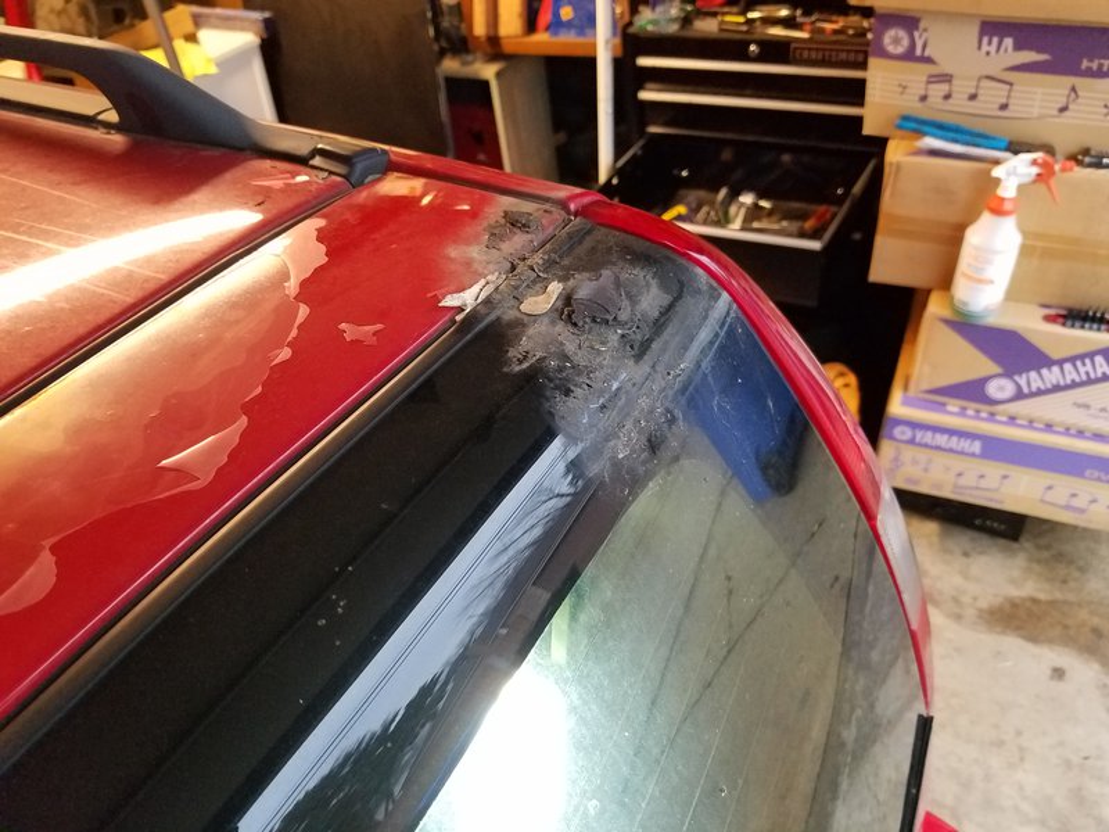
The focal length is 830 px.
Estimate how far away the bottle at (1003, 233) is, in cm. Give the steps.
Edges: (1042, 151), (956, 312)
Real span ≈ 31.0 cm
Span in pixels = √((1042 - 956)² + (312 - 151)²) = 183 px
Distance from the camera = focal length × real span / span in pixels = 830 × 31.0 / 183 = 140.6 cm
